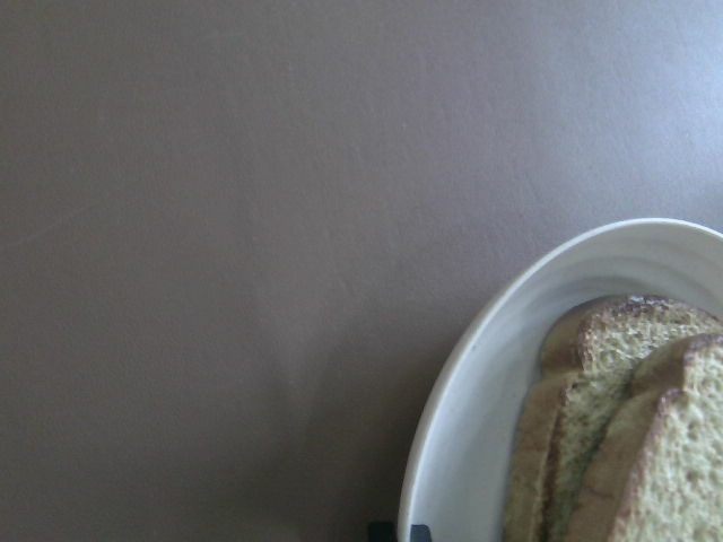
Input: The point at (585,471) vs the point at (528,41), which is nearer the lens?
Output: The point at (585,471)
Input: Which is farther out, the point at (159,147) or the point at (598,296)?
Output: The point at (598,296)
Input: is the camera less than 80 millimeters away from the point at (468,515)
Reply YES or NO.
Output: NO
Input: At what distance from the camera does the point at (451,294) appear?
Output: 182 millimeters
Input: i need the depth for the point at (340,75)
Output: 181 millimeters
